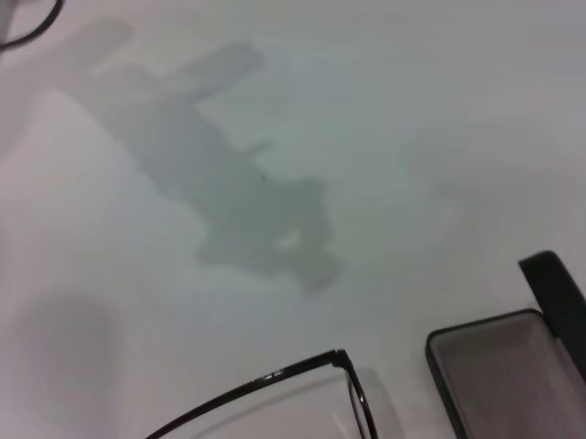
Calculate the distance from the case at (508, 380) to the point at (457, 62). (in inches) It's about 10.0 in.
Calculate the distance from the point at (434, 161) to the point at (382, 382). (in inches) It's about 6.2 in.
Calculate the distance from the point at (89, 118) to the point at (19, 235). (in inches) It's about 4.2 in.
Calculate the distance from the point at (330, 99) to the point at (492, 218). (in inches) It's about 5.9 in.
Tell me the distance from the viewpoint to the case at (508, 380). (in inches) The camera is 11.0 in from the case at (508, 380).
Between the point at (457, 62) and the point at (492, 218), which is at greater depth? It's the point at (457, 62).
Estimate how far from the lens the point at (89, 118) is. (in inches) Looks like 16.5 in.
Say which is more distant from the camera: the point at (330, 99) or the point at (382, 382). Probably the point at (330, 99).
